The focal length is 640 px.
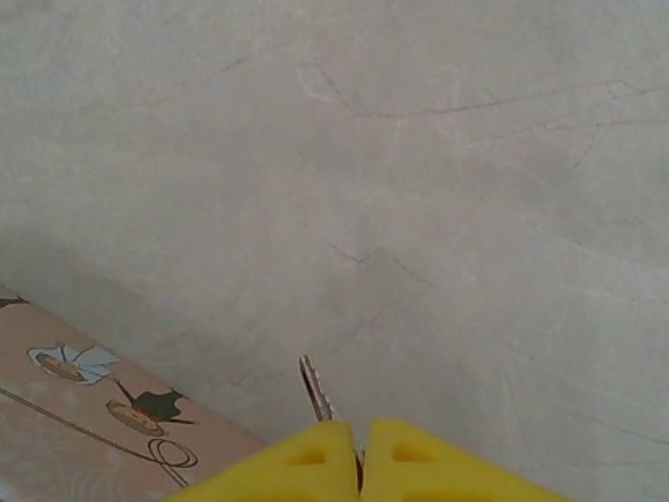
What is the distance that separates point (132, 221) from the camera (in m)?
0.18

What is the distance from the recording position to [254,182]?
176 millimetres

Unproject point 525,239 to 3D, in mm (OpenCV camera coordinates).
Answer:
(51, -3, 171)

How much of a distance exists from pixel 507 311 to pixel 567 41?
77 mm

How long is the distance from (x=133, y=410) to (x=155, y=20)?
0.11 metres

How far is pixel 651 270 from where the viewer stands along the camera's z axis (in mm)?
168

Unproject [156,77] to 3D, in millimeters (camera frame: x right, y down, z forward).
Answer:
(-50, -49, 180)

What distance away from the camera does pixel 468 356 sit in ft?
0.56

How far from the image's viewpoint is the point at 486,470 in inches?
2.97

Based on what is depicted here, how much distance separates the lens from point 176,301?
176 millimetres

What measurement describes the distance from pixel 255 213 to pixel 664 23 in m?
0.13

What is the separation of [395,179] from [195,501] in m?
0.12

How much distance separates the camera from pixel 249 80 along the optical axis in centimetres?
17.8

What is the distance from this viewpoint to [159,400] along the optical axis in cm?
16.2

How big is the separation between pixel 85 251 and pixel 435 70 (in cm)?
11.0

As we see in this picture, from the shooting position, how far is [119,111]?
0.590 feet

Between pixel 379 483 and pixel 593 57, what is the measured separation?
0.472 feet

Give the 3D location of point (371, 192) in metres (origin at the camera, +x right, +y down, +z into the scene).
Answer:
(0.010, -0.016, 0.174)
